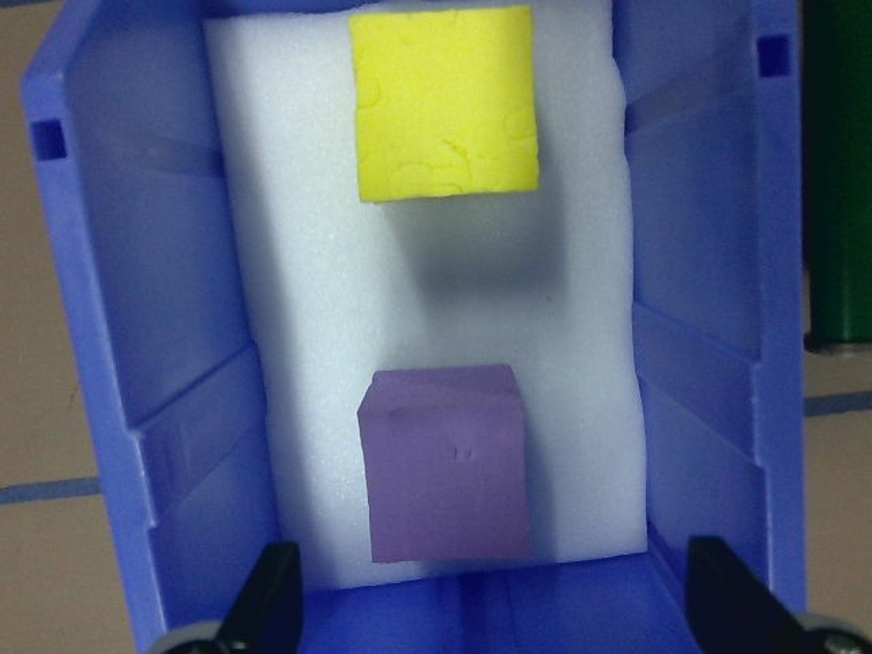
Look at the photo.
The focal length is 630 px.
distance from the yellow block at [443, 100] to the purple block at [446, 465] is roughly 125 mm
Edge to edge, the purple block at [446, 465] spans 57 mm.
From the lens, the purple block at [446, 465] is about 224 mm away.
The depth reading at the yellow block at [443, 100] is 206 mm.
